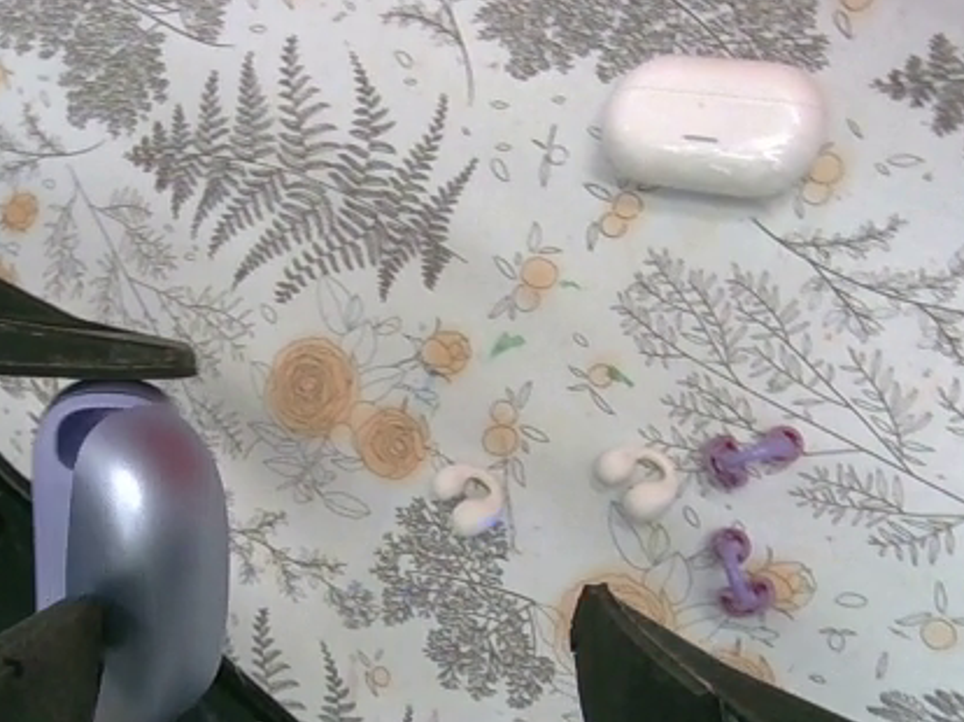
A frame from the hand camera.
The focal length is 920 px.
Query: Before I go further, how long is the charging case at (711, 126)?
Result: approx. 66 millimeters
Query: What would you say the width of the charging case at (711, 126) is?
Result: approx. 39 millimeters
